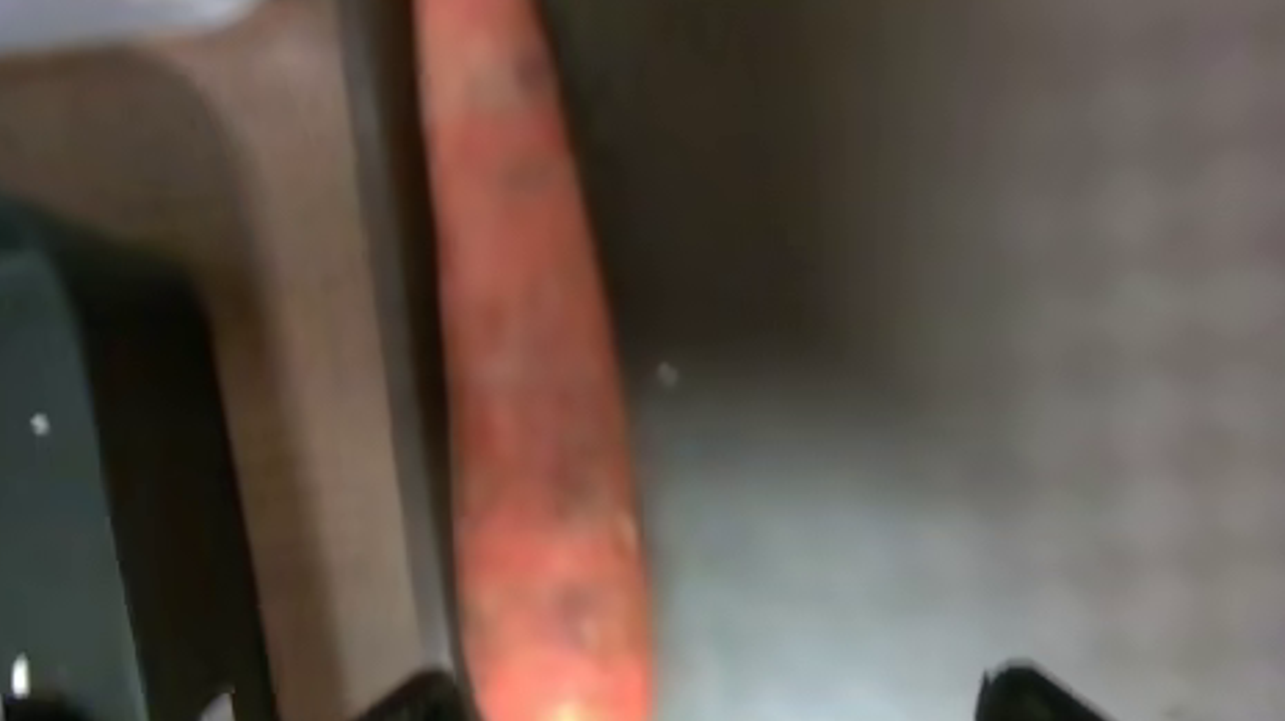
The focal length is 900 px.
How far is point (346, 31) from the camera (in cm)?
14.3
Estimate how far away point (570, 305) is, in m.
0.130
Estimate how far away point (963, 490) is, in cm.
15.3
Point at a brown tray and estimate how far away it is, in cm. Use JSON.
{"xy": [1162, 313], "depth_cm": 15.1}
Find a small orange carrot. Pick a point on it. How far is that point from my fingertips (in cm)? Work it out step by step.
Where the fingertips would meet: pixel (716, 713), depth ≈ 9.5 cm
Small orange carrot: pixel (526, 371), depth ≈ 12.7 cm
Forward = object depth - fingertip depth = 12.7 - 9.5 = 3.2 cm
Right of the fingertips ≈ -2.7 cm
Down from the fingertips ≈ -3.7 cm
Total distance = √(forward² + right² + down²) = √(3.2² + (-2.7)² + (-3.7)²) = 5.6 cm
